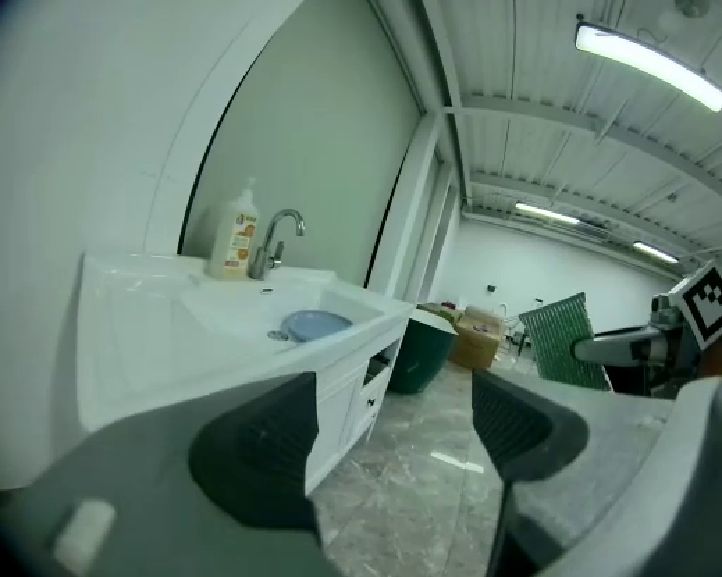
What's the depth to the spot at pixel (347, 93) (metres)? Just the number. 0.88
What distance is the spot at pixel (456, 109) from the camera at (metres)? Just the number. 1.52
Range to the spot at pixel (297, 271) (metres)? Just the number. 0.91
nearer the camera? the spot at pixel (475, 349) or the spot at pixel (398, 253) spot at pixel (398, 253)
Along the viewing direction, how far away is the spot at pixel (543, 111) (metres)? Just the number. 1.11
How far back from the lens is the spot at pixel (387, 149) (metres)? Just the number. 1.42
